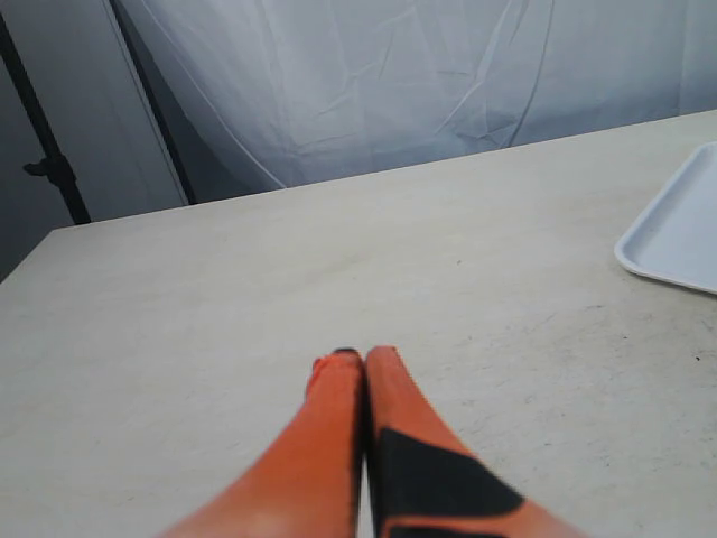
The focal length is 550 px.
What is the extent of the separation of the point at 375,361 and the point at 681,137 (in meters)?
0.680

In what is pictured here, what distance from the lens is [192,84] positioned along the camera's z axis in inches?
29.74

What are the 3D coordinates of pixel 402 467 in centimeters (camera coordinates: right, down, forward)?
(0.6, 2.9, 7.3)

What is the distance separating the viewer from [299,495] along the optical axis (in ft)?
0.218

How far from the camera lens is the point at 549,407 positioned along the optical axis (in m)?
0.351

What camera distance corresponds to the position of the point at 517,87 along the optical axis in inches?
29.51

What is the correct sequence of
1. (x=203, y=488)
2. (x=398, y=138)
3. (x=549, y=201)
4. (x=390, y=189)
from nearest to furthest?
(x=203, y=488) → (x=549, y=201) → (x=390, y=189) → (x=398, y=138)

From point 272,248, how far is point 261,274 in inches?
1.97

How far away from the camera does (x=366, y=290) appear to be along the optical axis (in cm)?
49.4

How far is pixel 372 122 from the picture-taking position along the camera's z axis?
0.768m

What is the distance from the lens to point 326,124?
0.768 m

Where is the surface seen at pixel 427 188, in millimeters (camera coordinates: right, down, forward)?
(85, -66, 658)

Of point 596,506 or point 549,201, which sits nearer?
point 596,506

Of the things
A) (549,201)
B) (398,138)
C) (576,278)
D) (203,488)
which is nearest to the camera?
(203,488)

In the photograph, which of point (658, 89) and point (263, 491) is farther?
point (658, 89)

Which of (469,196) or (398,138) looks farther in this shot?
(398,138)

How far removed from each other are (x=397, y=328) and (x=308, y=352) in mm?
72

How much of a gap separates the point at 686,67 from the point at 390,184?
16.84 inches

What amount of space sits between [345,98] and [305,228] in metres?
0.225

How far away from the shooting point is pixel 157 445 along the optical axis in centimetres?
37.8

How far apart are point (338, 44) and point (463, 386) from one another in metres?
0.501

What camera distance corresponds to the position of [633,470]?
12.03 inches

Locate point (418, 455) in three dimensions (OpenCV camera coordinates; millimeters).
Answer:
(8, 29, 76)
